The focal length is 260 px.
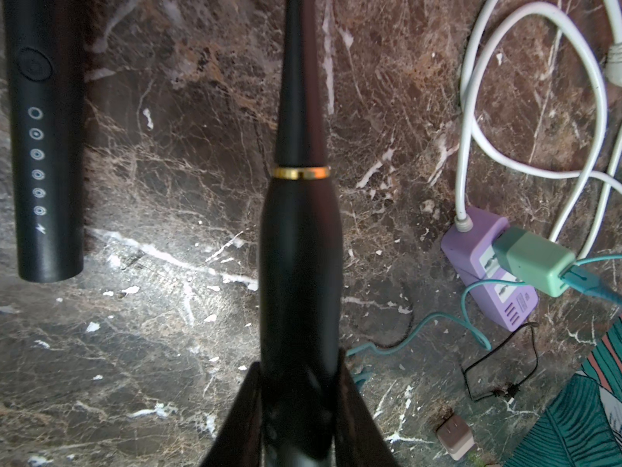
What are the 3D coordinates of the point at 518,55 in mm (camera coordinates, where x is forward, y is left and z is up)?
(225, -173, 139)

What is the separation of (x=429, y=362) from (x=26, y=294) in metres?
0.37

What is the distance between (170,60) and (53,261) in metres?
0.11

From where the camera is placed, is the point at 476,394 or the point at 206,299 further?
the point at 476,394

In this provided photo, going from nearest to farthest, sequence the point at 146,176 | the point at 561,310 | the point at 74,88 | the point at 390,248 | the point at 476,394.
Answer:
1. the point at 74,88
2. the point at 146,176
3. the point at 390,248
4. the point at 476,394
5. the point at 561,310

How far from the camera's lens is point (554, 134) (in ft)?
0.92

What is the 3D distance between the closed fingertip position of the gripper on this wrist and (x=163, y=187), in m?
0.12

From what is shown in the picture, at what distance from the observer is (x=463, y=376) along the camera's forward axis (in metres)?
0.38

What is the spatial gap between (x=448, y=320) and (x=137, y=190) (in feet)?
1.08

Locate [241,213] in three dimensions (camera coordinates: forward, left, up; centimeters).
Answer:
(16.9, 4.6, 1.2)

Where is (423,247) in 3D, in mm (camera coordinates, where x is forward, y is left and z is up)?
(255, -106, -12)

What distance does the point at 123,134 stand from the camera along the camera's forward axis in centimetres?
13.0

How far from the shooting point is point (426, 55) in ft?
0.62

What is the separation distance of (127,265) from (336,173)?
145 millimetres

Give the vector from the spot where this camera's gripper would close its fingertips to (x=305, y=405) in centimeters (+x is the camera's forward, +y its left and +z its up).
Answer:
(-2.5, -0.3, 0.5)

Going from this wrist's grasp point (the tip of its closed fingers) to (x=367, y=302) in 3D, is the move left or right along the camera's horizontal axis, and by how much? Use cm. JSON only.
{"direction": "right", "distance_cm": 5.7}

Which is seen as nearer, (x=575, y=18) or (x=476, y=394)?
(x=575, y=18)

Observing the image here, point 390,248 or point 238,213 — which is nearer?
point 238,213

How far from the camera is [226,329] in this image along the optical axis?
0.636ft

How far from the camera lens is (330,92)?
168mm

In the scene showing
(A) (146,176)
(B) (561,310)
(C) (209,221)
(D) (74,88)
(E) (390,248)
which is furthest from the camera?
(B) (561,310)

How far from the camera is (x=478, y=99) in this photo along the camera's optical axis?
22.2 cm

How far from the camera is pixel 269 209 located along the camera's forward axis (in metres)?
0.06

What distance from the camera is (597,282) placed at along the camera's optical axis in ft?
0.63

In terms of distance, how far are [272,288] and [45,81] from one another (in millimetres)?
121

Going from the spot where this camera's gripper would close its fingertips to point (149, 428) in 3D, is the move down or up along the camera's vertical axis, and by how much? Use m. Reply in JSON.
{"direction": "down", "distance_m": 0.090}

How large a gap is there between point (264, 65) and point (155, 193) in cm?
9.3
